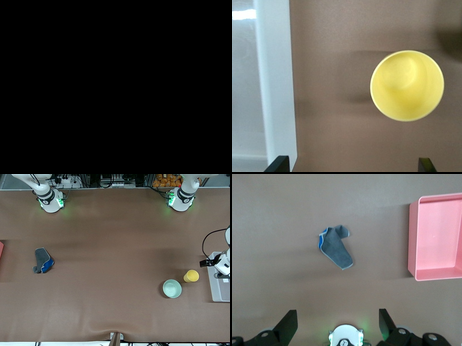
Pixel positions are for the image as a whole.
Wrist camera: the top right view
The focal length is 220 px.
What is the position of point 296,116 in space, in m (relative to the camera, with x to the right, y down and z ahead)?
(-0.074, 0.046, 0.335)

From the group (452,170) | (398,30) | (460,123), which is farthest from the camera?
(452,170)

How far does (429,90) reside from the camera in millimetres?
258

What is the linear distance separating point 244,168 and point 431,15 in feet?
1.20

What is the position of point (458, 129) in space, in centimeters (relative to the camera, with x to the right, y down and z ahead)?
(16.8, 6.5, 31.4)

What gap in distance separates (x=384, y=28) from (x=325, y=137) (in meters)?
0.18

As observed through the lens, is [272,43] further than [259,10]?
Yes

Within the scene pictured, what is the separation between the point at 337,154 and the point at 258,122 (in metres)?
0.13

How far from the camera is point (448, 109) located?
0.31 m

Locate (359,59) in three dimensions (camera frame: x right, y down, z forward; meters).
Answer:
(0.017, -0.037, 0.303)

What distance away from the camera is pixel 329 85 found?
31.7 cm

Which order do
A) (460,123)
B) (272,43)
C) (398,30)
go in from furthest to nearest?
(460,123) > (398,30) > (272,43)

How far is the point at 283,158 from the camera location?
0.15 meters

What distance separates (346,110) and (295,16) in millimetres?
148

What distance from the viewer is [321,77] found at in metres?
0.32

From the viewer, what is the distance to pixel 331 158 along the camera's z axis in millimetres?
347

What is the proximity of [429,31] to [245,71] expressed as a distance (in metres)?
0.26

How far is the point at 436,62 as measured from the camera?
0.29 metres

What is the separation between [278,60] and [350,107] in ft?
0.40

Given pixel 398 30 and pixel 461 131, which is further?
pixel 461 131

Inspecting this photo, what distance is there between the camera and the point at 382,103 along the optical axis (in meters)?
0.25

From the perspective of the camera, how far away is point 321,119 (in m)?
0.33
